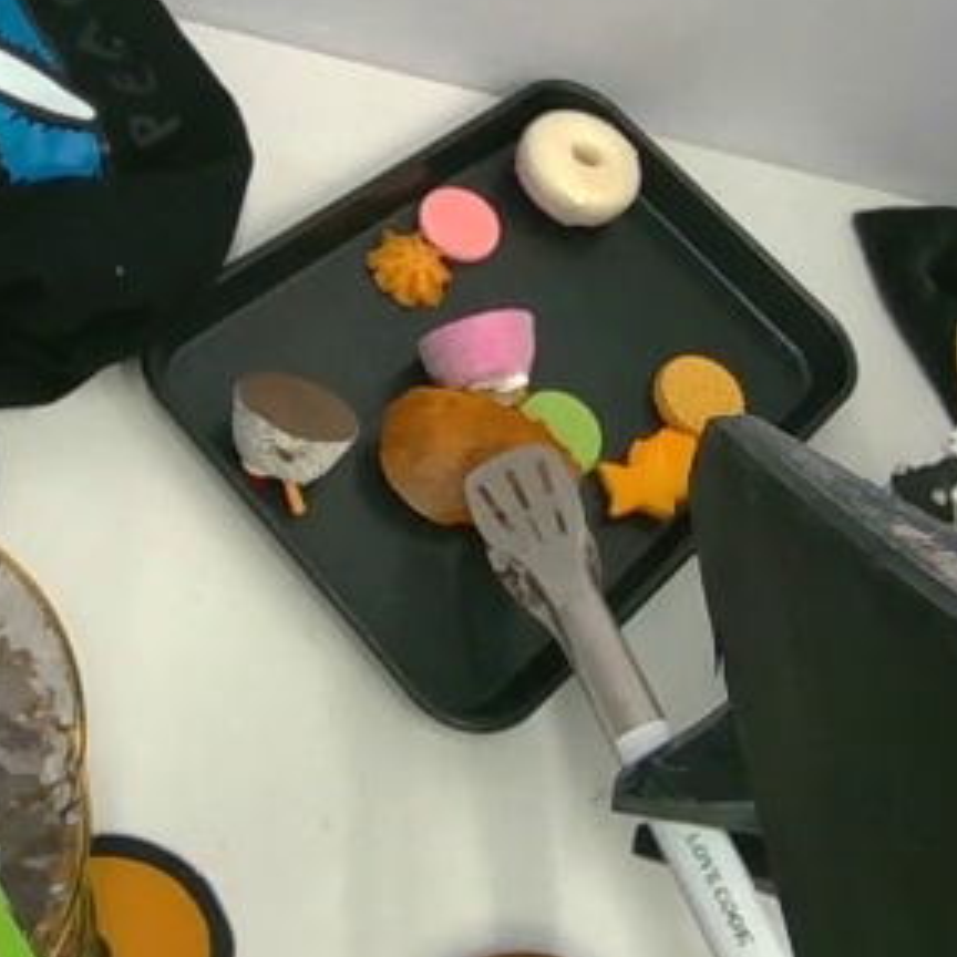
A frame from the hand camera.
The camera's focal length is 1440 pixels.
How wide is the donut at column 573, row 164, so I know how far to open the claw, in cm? roughly 6.7 cm
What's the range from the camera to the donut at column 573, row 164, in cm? Estimated at 76.5 cm.
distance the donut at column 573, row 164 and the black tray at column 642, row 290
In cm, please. Roughly 7.9 cm.
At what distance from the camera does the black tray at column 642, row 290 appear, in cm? Looks like 77.7 cm.
